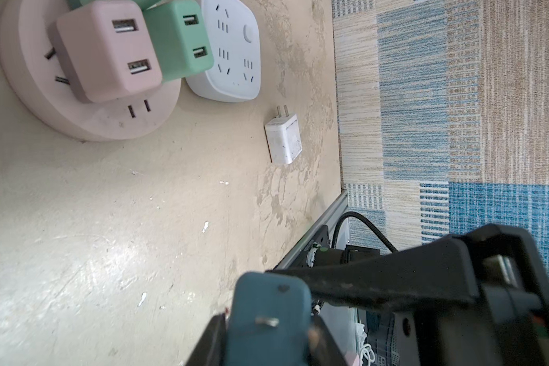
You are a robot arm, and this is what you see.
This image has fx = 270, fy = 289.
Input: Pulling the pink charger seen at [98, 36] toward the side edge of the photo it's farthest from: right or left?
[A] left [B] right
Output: B
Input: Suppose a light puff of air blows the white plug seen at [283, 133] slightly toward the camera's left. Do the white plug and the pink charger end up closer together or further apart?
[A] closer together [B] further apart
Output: A
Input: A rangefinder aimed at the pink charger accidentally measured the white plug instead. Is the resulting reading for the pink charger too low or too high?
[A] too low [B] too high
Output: B
